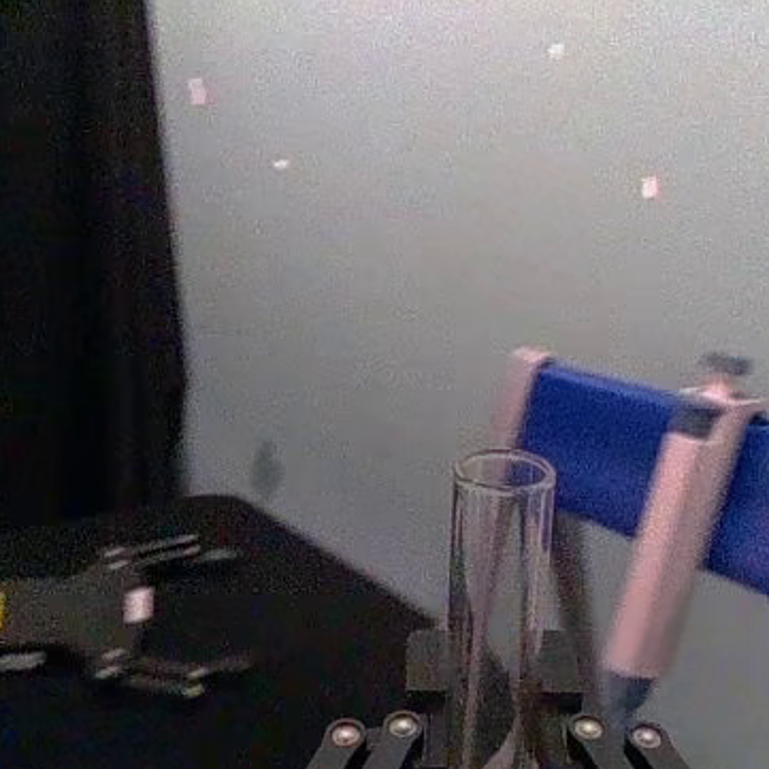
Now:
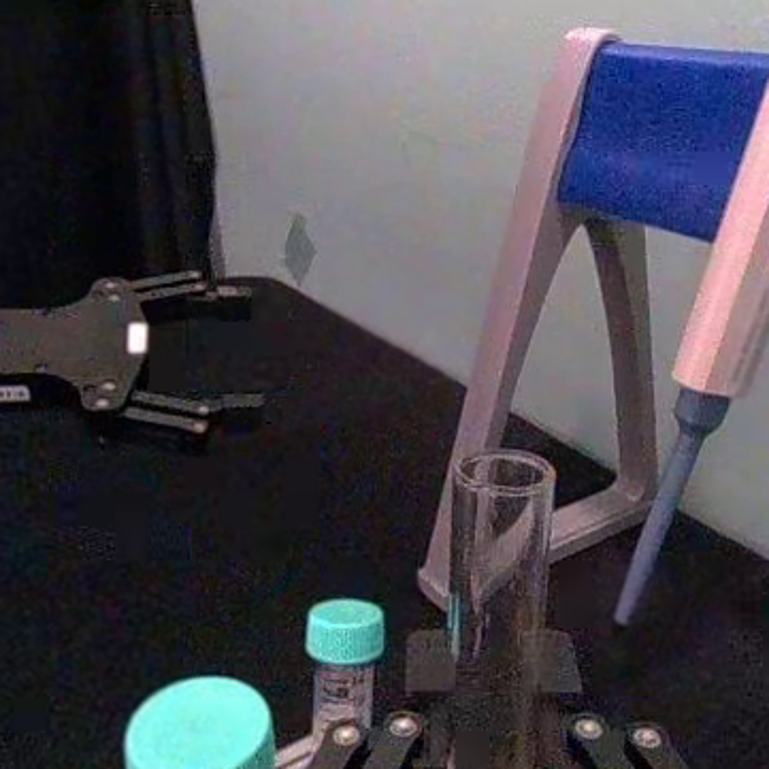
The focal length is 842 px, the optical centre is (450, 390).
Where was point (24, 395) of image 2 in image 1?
[33, 663]
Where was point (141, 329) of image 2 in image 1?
[144, 594]
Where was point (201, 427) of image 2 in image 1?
[198, 690]
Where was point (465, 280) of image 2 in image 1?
[423, 516]
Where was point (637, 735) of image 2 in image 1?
on the gripper
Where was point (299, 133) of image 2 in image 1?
[270, 371]
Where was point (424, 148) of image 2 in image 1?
[387, 398]
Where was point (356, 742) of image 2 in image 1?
on the gripper
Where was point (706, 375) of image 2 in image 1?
[634, 662]
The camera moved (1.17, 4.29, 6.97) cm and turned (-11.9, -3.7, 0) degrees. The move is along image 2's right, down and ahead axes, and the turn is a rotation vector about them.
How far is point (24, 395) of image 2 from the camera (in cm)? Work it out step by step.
Same point in image 1: (33, 663)
Lens distortion: small
With the camera's turn undone = (33, 663) rotated by (11.9, 3.7, 0) degrees = (115, 475)
Shift in x = 115 − 24 = 91 px
Pixels from centre = 115 − 450 = -335 px
Depth = (focal length × move right − pixels from centre × move ahead) / shift = (842 × 1.17 − (-335) × 6.97) / 91 = (985.14 − (-2334.95)) / 91 = 3320.09 / 91 = 36.5 cm
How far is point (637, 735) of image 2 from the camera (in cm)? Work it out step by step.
Same point in image 1: it moves with the camera, so can't triangulate
Depth by eye ≈ 13.5 cm
